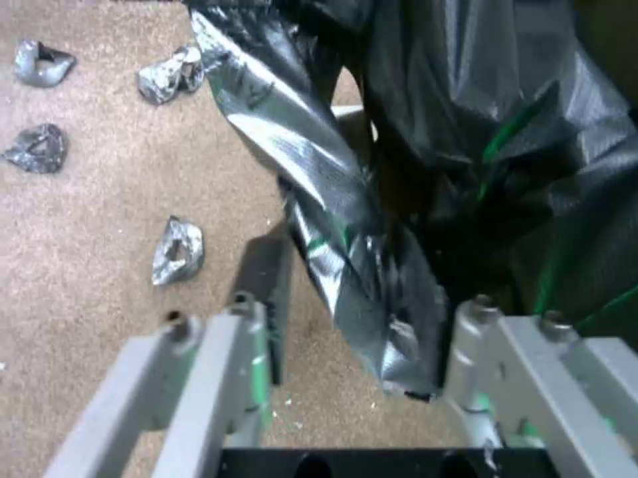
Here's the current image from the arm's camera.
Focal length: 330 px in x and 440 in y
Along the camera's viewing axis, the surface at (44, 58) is 407 mm out.
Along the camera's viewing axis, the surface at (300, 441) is 305 mm out.
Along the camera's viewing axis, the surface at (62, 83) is 406 mm out.
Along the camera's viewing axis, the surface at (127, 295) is 326 mm out.
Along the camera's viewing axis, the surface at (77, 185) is 360 mm out.
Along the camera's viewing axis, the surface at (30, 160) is 360 mm out.
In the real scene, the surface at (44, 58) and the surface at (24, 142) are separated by 100 mm, point to point.
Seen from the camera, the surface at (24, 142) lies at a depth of 365 mm.
